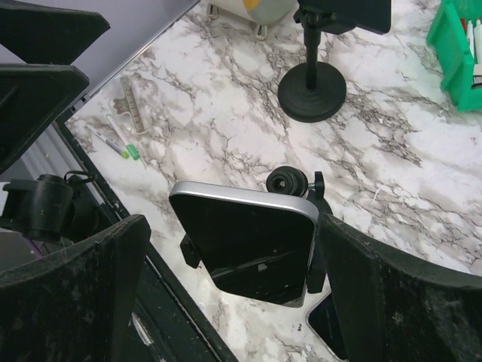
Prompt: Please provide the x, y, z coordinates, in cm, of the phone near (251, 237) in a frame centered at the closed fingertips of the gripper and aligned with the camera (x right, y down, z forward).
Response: 1.0, 0.7, -0.1

